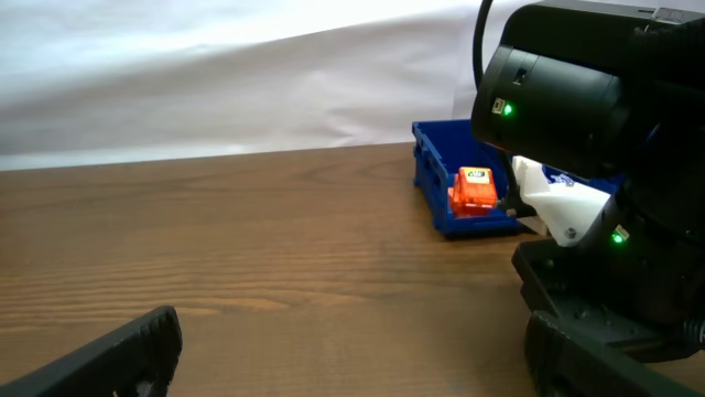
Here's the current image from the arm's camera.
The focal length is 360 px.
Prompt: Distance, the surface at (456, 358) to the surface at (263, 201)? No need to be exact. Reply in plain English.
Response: Between the surface at (456, 358) and the surface at (263, 201), the distance is 314 millimetres.

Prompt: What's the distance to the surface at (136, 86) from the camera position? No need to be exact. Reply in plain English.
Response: The distance between the lens and the surface at (136, 86) is 563 millimetres.

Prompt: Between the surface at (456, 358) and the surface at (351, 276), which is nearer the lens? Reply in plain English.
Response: Weighing the surface at (351, 276) against the surface at (456, 358) for camera distance, the nearer is the surface at (456, 358).

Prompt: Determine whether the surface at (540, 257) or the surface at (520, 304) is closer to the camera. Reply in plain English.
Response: Weighing the surface at (540, 257) against the surface at (520, 304) for camera distance, the nearer is the surface at (540, 257).

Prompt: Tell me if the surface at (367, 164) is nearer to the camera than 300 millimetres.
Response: no

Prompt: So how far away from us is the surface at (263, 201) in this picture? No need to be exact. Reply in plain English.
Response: The distance from the camera to the surface at (263, 201) is 486 millimetres.

